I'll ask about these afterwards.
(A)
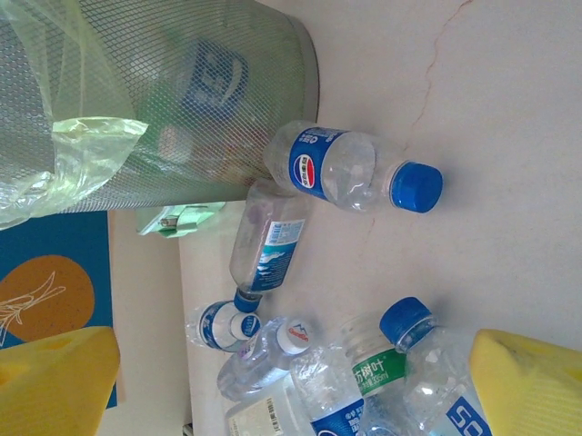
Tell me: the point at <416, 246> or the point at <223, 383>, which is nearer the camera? point at <416, 246>
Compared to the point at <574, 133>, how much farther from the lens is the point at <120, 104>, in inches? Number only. 2.5
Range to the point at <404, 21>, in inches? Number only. 10.3
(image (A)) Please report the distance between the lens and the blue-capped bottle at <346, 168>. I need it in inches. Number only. 9.4
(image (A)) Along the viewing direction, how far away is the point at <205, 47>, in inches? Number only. 11.1
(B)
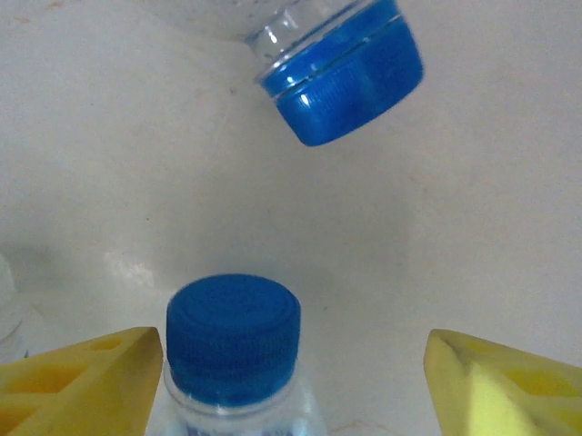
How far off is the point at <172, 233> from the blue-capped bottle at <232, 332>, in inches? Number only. 1.6
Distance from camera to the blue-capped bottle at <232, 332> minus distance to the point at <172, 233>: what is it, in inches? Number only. -0.9
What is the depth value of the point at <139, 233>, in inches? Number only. 4.3
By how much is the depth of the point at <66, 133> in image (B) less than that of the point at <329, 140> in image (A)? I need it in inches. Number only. 6.3
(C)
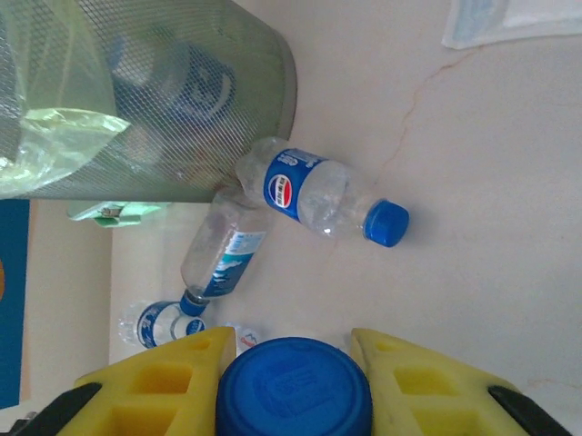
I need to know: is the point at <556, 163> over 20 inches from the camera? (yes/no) no
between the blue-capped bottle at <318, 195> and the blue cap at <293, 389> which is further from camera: blue-capped bottle
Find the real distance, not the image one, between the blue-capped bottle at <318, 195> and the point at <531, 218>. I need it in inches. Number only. 5.3
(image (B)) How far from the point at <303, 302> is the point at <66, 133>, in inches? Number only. 3.5
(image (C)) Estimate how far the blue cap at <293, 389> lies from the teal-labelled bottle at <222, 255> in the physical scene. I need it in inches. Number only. 11.4
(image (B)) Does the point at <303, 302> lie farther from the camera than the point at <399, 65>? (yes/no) yes
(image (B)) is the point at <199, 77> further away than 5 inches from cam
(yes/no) no
